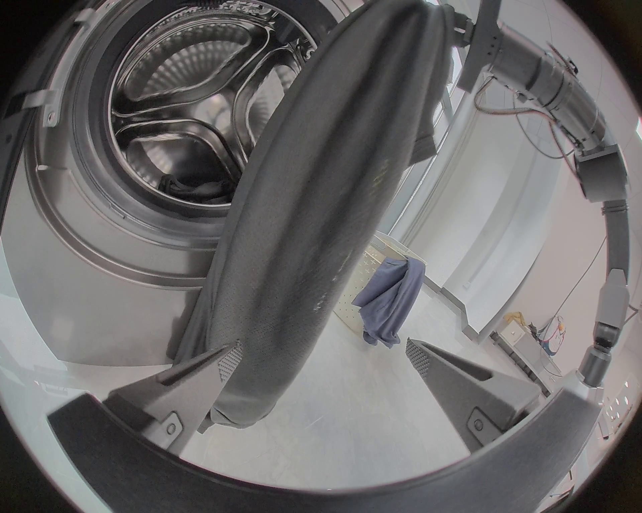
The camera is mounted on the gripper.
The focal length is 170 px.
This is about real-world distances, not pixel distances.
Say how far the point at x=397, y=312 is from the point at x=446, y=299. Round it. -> around 208 cm
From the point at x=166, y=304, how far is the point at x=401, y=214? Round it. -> around 210 cm
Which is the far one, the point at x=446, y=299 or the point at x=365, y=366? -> the point at x=446, y=299
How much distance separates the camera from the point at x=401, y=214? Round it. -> around 186 cm
